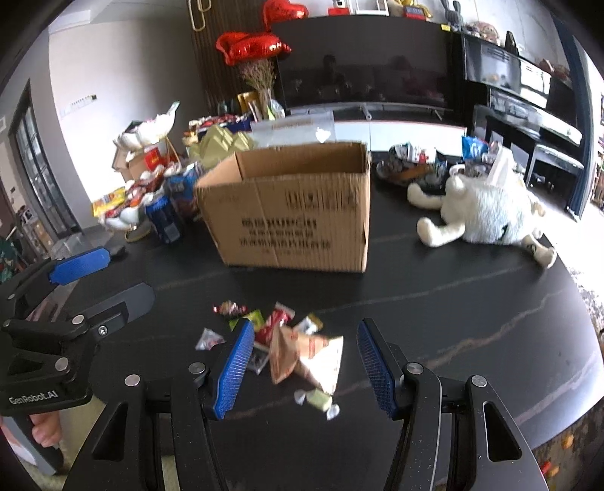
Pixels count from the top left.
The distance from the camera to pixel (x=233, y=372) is 8.4 centimetres.
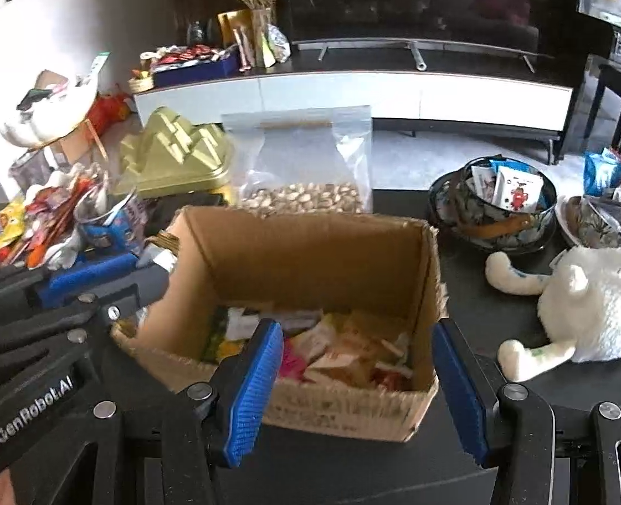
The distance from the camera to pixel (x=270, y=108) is 133.5 centimetres.
